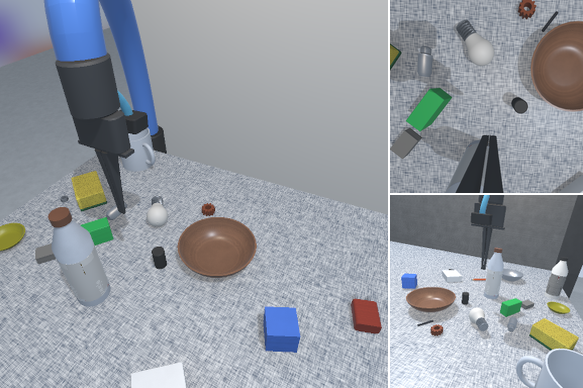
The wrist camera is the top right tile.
From the camera, how far is the bulb near column 475, row 44?
(A) 12.0 centimetres
(B) 20.9 centimetres
B
Of the two, the point at column 459, row 155 and the gear near column 527, row 5, which one is farther back?
(A) the point at column 459, row 155
(B) the gear near column 527, row 5
A
Give the depth of the plug near column 425, row 62 relative to the camera.
(A) 11.9 centimetres
(B) 5.9 centimetres
(C) 23.9 centimetres
(D) 2.9 centimetres
C
Tell me the distance from the camera to the point at column 523, row 96.
(A) 37.9 centimetres
(B) 25.2 centimetres
(C) 16.8 centimetres
(D) 56.9 centimetres
B
